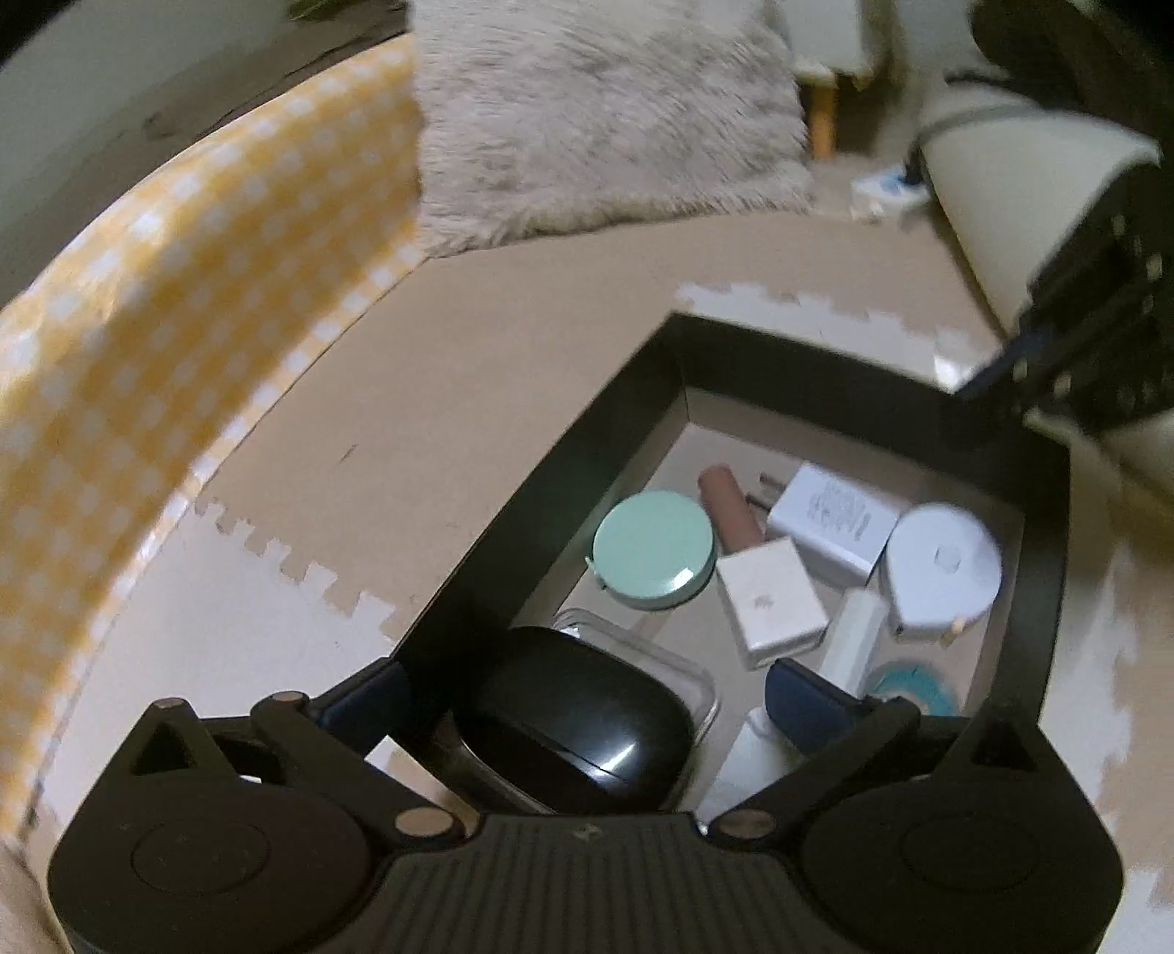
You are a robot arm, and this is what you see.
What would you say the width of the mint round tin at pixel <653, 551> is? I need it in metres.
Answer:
Looks like 0.051 m.
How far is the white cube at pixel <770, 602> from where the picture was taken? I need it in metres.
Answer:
I'd estimate 0.185 m.
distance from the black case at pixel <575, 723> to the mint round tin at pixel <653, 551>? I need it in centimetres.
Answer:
That's roughly 8.5 cm.
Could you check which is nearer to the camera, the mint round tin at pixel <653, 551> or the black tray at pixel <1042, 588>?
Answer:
That would be the black tray.
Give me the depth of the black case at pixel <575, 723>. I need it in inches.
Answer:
About 6.0 in from the camera.
